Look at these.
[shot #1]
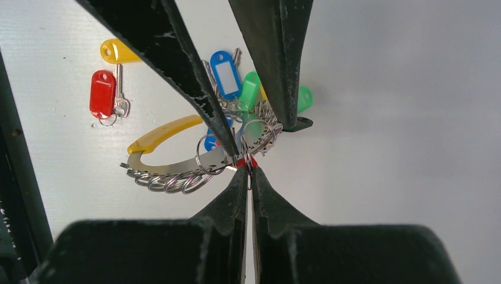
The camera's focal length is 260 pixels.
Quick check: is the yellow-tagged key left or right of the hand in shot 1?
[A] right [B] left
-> B
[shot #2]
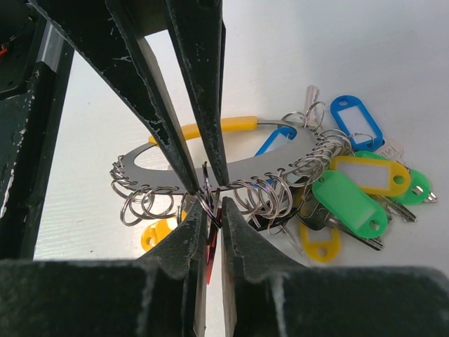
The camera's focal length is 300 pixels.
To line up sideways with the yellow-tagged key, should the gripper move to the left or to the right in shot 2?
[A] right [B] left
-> A
